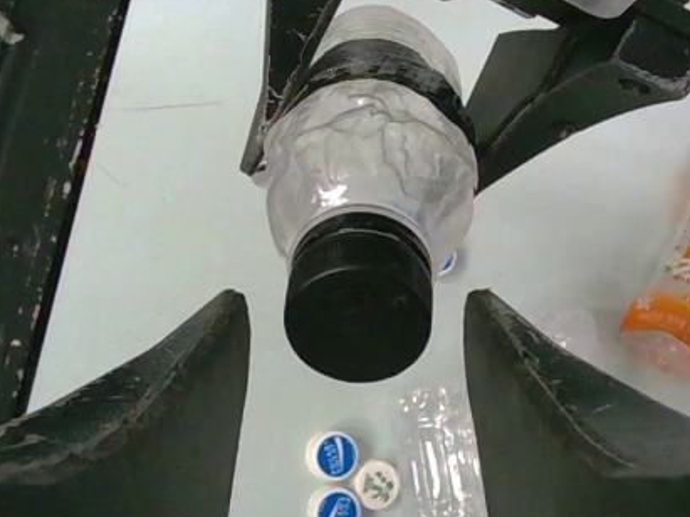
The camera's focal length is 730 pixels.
**Question:** If the only one of the white cap near (333,509) and the black cap near (358,284) left unmoved is the one nearest the lens, is the white cap near (333,509) left unmoved?
**Answer:** no

**Question:** An instruction says 'move ___ from the white cap near (333,509) to reach the orange bottle near (674,333)' in the camera's view. Which word would make it wrong, right or left?
**Answer:** left

**Question:** If a laser pointer's dot moved from the orange bottle near (674,333) to the black cap near (358,284) on a screen displaying this picture, would it travel right or left?
**Answer:** left

**Question:** If the two objects were slid sideways until they lined up along the camera's line of sight, which would be blocked from view, the white cap near (333,509) or the black cap near (358,284)?
**Answer:** the white cap

**Question:** If a label said the black cap near (358,284) is longer than the orange bottle near (674,333), would the label be inaccurate?
**Answer:** yes

**Question:** If you convert top-origin pixel y to y-up coordinates using y' = height - y, which has the larger y', the black cap near (358,284) or the white cap near (333,509)?
**Answer:** the black cap

